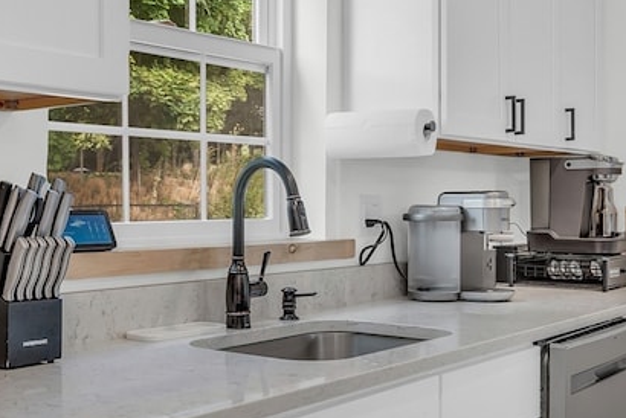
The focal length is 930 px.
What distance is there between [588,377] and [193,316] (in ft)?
3.34

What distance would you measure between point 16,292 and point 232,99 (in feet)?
3.54

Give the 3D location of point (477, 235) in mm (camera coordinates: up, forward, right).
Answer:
(-79, 2764, 487)

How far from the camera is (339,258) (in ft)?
8.66

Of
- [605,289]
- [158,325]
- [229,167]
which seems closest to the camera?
[158,325]

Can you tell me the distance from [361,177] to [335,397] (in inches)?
50.3

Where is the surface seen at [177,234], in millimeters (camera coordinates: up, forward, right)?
(-64, 2374, -342)

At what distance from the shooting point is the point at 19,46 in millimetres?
1513

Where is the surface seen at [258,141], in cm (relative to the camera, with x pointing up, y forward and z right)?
(19, 264, -15)

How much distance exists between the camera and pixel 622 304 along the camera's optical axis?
267cm

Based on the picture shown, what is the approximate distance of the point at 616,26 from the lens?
3.52 m

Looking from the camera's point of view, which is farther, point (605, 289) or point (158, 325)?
point (605, 289)

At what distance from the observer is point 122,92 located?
167 centimetres

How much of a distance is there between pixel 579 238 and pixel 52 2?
219 cm

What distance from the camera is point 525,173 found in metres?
3.66

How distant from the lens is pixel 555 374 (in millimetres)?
2229

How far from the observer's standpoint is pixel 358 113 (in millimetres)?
2574

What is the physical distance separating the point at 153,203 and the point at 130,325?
1.36 feet

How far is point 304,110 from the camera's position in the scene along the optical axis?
8.81ft

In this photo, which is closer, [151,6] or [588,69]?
[151,6]

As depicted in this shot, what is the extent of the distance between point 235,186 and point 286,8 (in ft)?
2.46

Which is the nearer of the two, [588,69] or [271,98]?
[271,98]

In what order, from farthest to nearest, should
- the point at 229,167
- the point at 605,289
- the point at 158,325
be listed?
the point at 605,289
the point at 229,167
the point at 158,325
